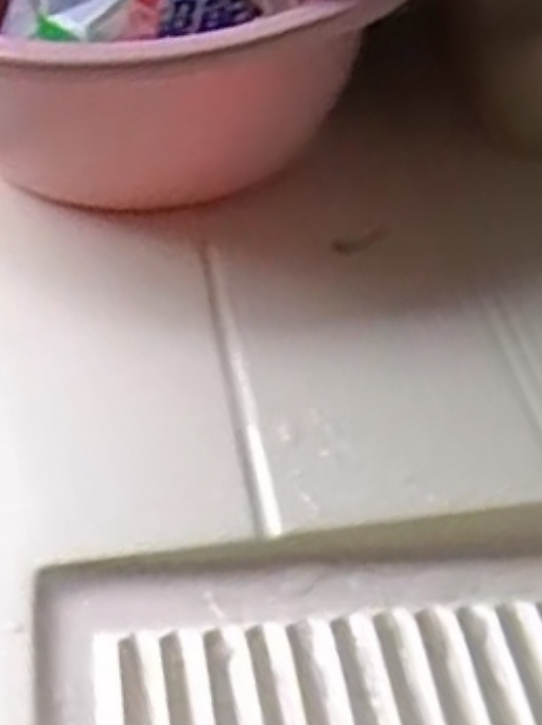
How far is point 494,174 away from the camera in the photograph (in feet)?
2.238

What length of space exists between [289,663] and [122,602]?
0.242ft

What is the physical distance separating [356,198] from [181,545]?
9.76 inches

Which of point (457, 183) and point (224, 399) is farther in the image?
point (457, 183)

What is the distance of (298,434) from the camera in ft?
1.895

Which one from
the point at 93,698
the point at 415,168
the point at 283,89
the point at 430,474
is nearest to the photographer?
the point at 93,698

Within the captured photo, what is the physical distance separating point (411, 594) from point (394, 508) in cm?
3.7

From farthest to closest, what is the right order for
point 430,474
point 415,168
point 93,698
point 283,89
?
point 415,168 > point 283,89 > point 430,474 > point 93,698

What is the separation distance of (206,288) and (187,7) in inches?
6.28

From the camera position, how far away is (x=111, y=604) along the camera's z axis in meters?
0.520

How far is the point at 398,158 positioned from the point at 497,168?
2.28 inches

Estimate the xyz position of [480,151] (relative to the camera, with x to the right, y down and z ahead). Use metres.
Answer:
(0.120, -0.120, 0.692)

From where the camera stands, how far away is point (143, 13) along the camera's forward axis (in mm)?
642

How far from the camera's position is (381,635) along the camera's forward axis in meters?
0.521

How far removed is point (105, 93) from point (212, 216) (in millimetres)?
113

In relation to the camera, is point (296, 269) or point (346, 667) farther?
point (296, 269)

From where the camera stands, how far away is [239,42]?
0.577m

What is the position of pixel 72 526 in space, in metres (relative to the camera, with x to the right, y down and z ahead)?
(-0.087, 0.071, 0.542)

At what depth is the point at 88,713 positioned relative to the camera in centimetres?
48.8

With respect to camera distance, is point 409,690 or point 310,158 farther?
point 310,158

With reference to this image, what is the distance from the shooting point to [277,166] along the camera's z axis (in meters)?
0.709

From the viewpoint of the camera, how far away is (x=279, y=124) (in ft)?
2.189

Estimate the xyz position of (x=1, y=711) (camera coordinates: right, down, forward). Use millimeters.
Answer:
(-103, 132, 481)
